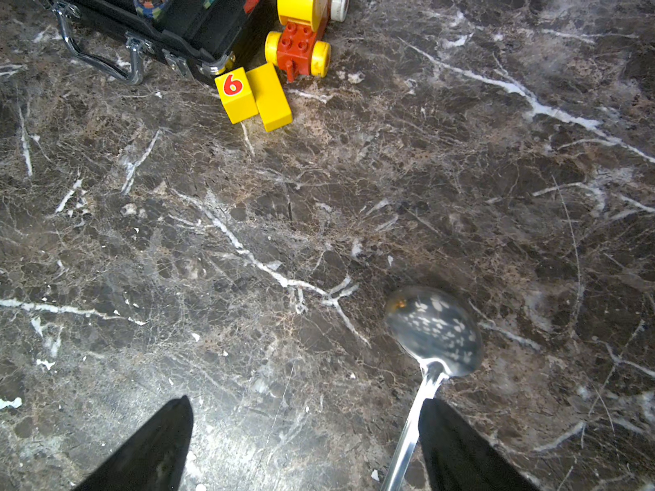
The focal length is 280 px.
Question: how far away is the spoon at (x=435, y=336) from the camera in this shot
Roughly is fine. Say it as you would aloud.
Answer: Eight inches

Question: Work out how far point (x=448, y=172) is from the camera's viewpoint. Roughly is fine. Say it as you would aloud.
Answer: Ten inches

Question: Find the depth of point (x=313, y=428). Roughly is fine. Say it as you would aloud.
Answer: Nine inches

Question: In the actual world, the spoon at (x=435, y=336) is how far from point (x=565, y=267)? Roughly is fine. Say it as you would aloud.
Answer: Five inches

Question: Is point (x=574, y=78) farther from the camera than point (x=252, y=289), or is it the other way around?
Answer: Point (x=574, y=78)

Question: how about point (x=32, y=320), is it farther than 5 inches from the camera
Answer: Yes

